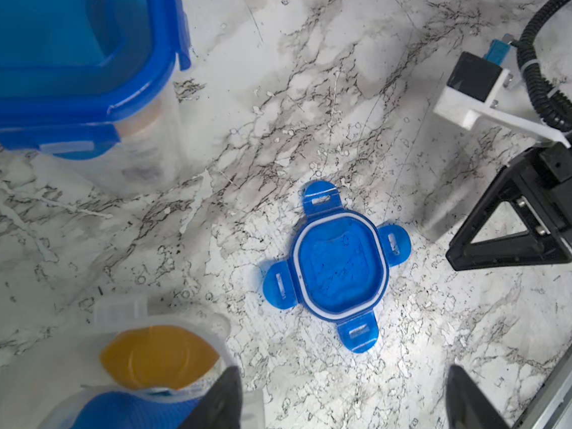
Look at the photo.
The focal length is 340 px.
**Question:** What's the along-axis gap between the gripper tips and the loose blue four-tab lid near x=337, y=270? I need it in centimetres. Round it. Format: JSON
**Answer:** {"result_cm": 15}

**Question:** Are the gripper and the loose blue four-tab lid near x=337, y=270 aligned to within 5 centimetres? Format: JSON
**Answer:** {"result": false}

